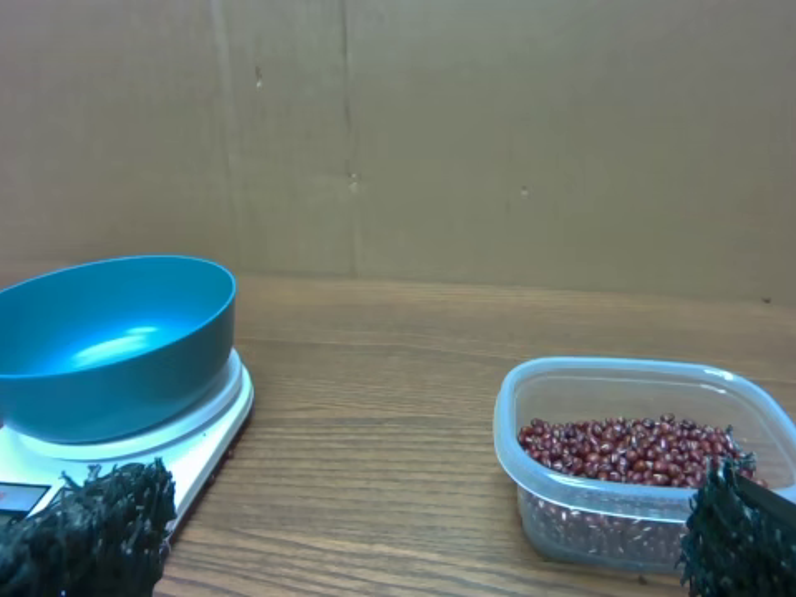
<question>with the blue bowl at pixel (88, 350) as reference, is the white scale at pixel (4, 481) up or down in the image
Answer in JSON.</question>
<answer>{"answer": "down"}</answer>
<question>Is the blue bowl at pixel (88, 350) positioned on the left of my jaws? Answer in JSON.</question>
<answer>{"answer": true}</answer>
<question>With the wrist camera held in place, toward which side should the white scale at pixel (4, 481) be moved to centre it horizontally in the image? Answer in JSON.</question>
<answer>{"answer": "right"}</answer>
